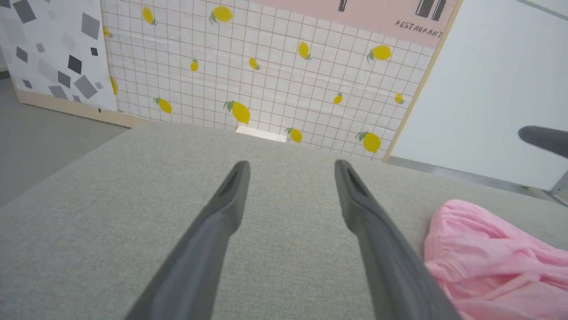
depth from camera for the spot at pixel (295, 129)
Answer in a sentence.
=> The distance between the lens and the spot at pixel (295, 129) is 986 mm.
Does the lemon-print panel at (266, 67) appear deeper in the image than the spot at pixel (187, 187)? Answer yes or no.
=> yes
So how much further back is the spot at pixel (505, 121) than the spot at pixel (216, 166), then? Answer in a sentence.
=> The front-to-back separation from the spot at pixel (216, 166) back to the spot at pixel (505, 121) is 686 mm.
What's the camera depth reading for the spot at pixel (126, 150)? Answer in a sentence.
=> The spot at pixel (126, 150) appears at a camera distance of 345 mm.
Can you tell if the spot at pixel (283, 258) is closer to the camera than the spot at pixel (291, 133)? Answer yes or no.
=> yes
Work out how far the spot at pixel (126, 150) is from the lemon-print panel at (266, 67). Answer in a sentence.
=> The 3D distance between the spot at pixel (126, 150) and the lemon-print panel at (266, 67) comes to 648 mm.
